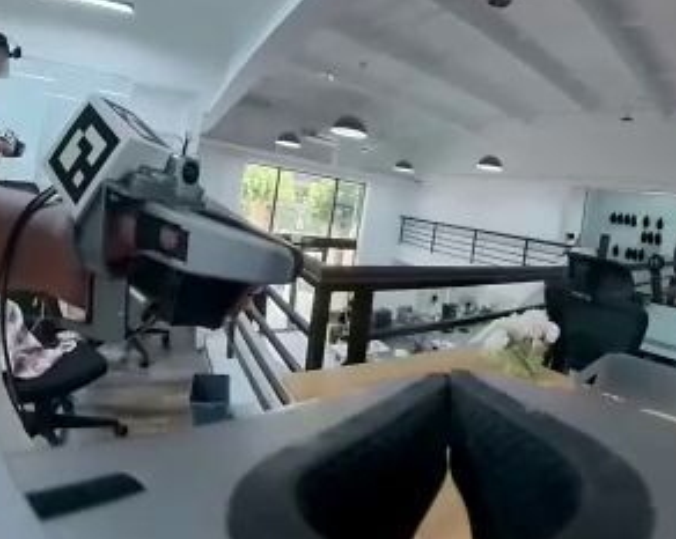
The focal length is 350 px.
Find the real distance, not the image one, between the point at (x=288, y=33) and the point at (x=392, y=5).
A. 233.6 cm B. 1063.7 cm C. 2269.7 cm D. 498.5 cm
A. 233.6 cm
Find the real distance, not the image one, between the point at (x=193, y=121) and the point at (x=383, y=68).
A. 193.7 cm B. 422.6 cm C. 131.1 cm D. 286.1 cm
D. 286.1 cm
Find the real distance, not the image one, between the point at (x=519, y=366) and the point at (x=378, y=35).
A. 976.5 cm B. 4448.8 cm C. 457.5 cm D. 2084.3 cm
C. 457.5 cm
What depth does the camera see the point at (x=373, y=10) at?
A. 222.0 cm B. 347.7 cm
B. 347.7 cm
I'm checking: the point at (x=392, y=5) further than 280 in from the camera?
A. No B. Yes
A. No
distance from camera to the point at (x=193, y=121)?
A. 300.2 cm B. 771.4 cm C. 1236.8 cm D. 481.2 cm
D. 481.2 cm
